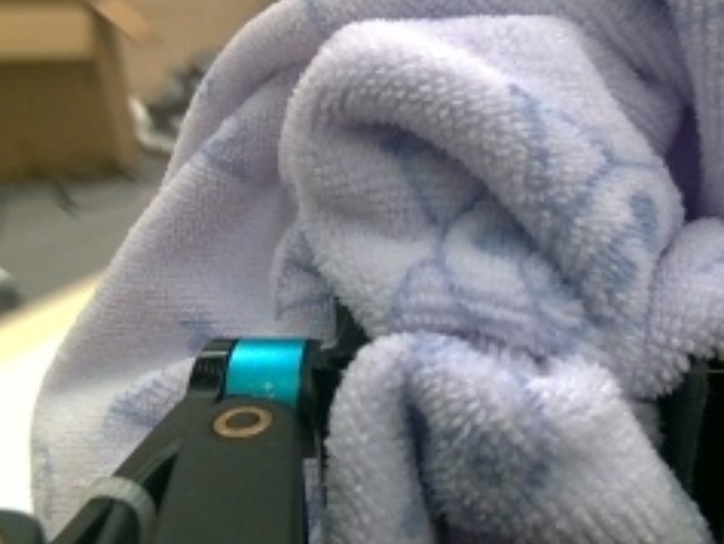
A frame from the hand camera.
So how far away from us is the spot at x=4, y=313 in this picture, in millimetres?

About 1595 millimetres.

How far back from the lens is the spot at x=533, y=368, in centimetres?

About 7.5 centimetres.

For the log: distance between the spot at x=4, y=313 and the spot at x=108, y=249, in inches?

About 12.8 inches.

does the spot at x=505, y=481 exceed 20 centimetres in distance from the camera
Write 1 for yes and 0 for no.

0

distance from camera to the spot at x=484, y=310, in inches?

About 3.0 inches.

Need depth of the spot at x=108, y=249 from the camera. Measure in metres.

About 1.847 metres.

